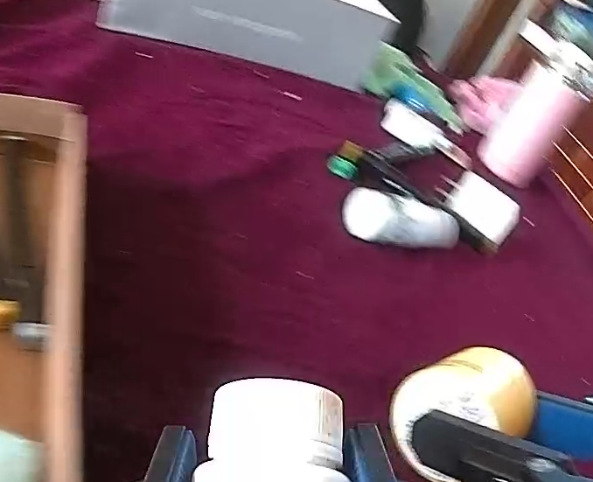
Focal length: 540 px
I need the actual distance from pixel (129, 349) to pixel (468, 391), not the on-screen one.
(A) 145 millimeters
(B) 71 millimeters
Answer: (A)
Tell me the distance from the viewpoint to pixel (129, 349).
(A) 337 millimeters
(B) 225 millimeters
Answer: (B)
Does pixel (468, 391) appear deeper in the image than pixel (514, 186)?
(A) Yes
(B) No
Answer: (B)
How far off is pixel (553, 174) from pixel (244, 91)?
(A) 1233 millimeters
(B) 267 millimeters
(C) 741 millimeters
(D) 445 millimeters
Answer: (D)
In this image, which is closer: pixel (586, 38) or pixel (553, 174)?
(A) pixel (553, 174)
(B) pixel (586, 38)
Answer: (A)
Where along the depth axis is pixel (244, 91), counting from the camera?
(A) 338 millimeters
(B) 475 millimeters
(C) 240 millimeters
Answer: (B)
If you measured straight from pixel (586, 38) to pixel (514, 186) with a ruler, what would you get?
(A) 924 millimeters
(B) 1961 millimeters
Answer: (A)
